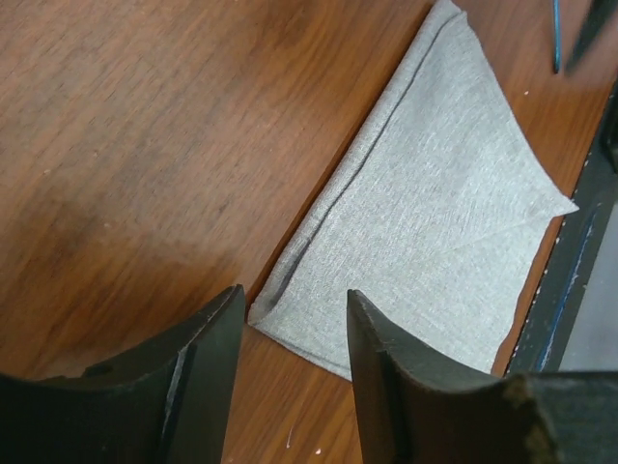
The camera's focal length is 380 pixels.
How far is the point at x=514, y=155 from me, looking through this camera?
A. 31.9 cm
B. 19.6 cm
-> A
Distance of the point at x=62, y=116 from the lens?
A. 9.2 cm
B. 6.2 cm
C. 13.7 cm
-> C
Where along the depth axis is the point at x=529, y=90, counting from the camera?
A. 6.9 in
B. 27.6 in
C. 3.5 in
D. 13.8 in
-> D
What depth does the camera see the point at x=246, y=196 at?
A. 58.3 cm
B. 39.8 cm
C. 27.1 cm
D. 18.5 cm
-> D
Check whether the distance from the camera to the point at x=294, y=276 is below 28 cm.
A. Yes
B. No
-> A
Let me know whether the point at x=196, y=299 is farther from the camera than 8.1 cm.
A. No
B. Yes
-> B
